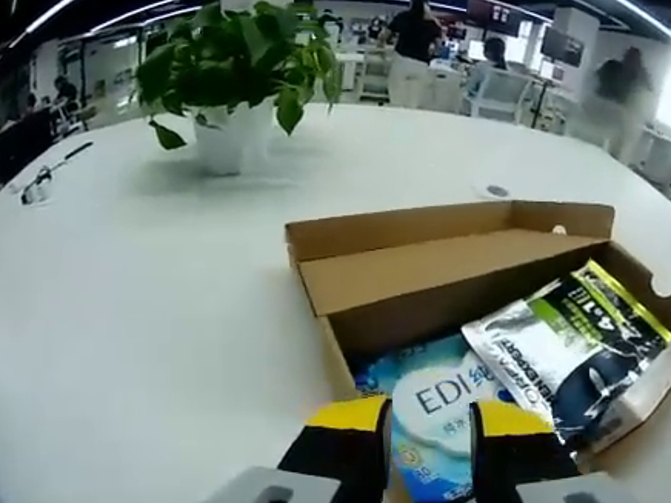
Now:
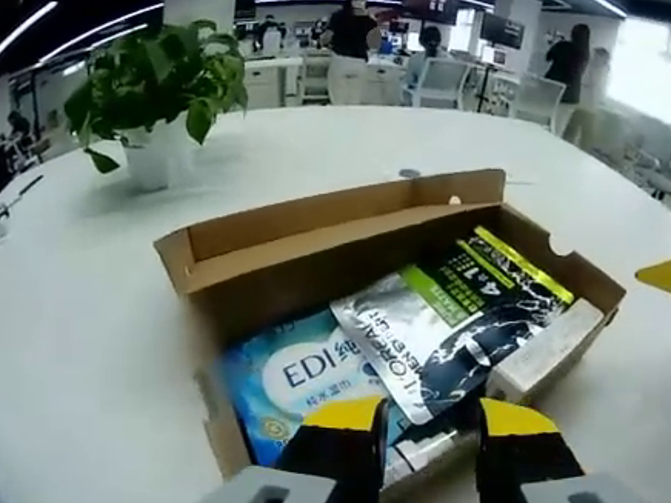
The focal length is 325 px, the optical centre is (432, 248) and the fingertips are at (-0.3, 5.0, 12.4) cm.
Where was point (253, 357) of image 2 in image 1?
[380, 380]
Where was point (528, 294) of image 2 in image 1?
[636, 331]
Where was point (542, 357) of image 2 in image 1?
[650, 391]
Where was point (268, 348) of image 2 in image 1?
[396, 371]
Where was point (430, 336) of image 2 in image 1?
[558, 366]
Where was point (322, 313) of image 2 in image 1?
[453, 336]
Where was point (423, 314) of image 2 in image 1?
[551, 344]
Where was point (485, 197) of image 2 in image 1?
[594, 232]
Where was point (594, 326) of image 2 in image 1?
out of view
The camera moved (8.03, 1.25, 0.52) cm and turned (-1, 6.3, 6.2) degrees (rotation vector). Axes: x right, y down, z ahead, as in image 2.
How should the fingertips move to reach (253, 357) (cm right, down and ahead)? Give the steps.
Same point in image 1: (380, 380)
Lens distortion: too large to triangulate
Estimated depth ~ 19.8 cm
Right of the camera ~ -12.8 cm
Down from the camera ~ 7.8 cm
Offset = (right, down, depth) - fingertips = (-12.8, 7.8, 19.8) - (-0.3, 5.0, 12.4) = (-12.5, 2.8, 7.4) cm
Between the fingers? no
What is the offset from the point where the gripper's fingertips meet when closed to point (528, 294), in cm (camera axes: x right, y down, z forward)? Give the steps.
Same point in image 1: (636, 331)
Lens distortion: too large to triangulate
Estimated depth ~ 25.0 cm
Right of the camera ~ 7.7 cm
Down from the camera ~ 3.7 cm
Offset = (right, down, depth) - fingertips = (7.7, 3.7, 25.0) - (-0.3, 5.0, 12.4) = (8.0, -1.3, 12.6) cm
Between the fingers? no
